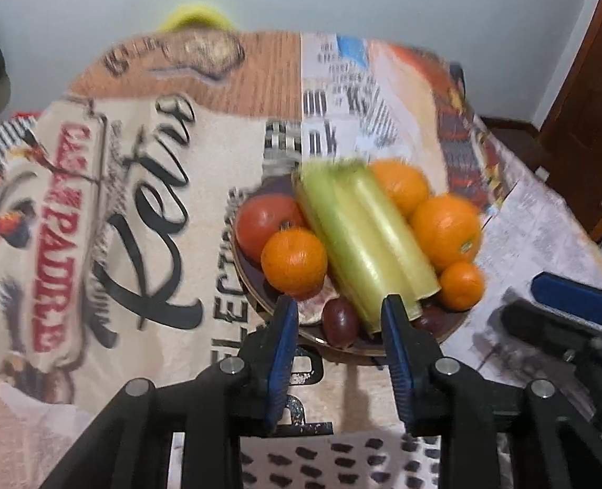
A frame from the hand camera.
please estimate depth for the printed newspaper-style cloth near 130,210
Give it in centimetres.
23.7 centimetres

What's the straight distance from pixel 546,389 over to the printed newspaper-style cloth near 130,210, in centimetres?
27.5 centimetres

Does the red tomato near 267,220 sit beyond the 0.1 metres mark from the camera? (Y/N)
Y

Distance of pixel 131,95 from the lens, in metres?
0.327 metres

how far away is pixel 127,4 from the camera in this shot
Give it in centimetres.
80.1 centimetres

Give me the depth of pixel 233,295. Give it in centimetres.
21.6 centimetres

